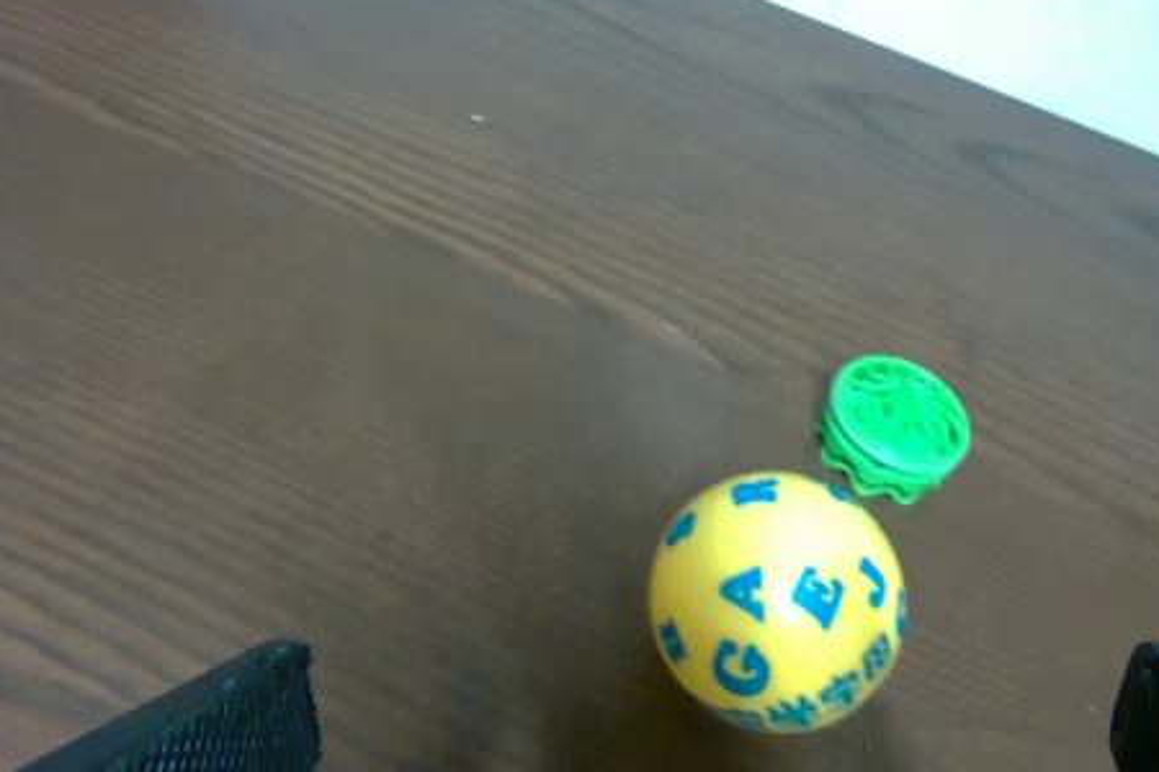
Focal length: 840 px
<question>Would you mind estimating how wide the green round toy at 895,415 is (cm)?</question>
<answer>5.0 centimeters</answer>
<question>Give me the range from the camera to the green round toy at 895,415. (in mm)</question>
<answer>290 millimeters</answer>
